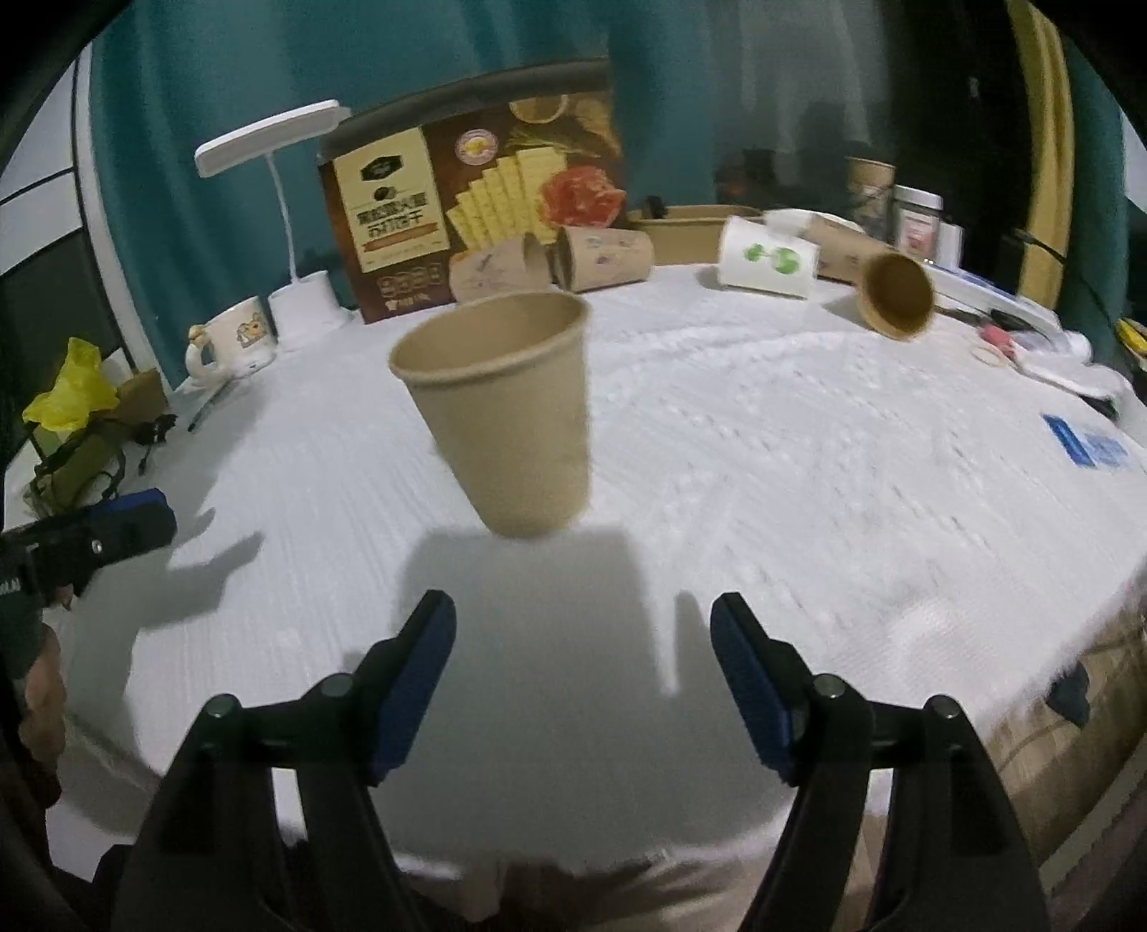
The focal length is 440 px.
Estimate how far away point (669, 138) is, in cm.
41.8
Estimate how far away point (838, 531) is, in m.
0.159
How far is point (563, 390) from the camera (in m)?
0.143
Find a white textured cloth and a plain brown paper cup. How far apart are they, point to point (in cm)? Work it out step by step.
White textured cloth: at (789, 459), depth ≈ 19.5 cm
Plain brown paper cup: at (510, 409), depth ≈ 13.7 cm
Gap across the image ≈ 12.3 cm
Depth gap = 19.5 − 13.7 = 5.8 cm
Distance = √(gap across the image² + depth gap²) = √(12.3² + 5.8²) = 13.6 cm
